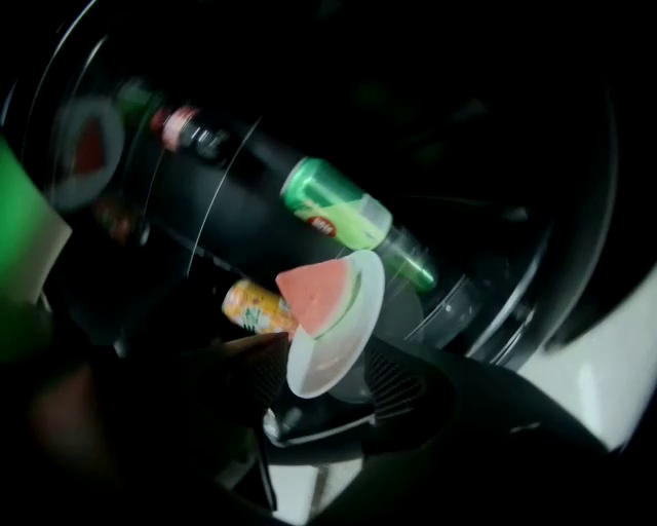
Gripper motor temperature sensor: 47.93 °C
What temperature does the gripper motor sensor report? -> 47.93 °C
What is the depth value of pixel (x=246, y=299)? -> about 189 mm
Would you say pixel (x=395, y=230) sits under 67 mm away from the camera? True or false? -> false
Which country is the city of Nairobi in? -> Nairobi is in Kenya.
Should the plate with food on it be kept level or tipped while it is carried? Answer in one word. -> Level
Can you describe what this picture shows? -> A dark, blurry, tilted view shows a gripper near some drinks and a pale plate with a pinkish-red wedge of fruit on it.
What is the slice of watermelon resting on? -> A white plate
